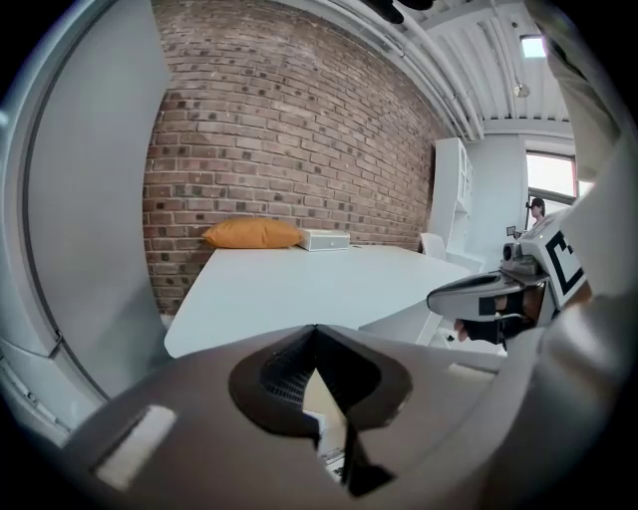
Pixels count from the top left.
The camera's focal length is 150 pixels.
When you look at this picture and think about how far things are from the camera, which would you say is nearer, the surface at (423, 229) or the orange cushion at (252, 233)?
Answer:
orange cushion at (252, 233)
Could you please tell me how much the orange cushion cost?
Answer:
I'm afraid the photo can't show what the cushion cost.
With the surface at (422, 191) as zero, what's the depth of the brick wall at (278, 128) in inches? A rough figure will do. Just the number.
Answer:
-28
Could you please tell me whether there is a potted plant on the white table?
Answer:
No, there is no potted plant on the table.
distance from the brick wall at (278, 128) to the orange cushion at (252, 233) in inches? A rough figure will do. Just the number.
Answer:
21
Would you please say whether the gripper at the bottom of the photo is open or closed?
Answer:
It looks closed, with the fingertips together.
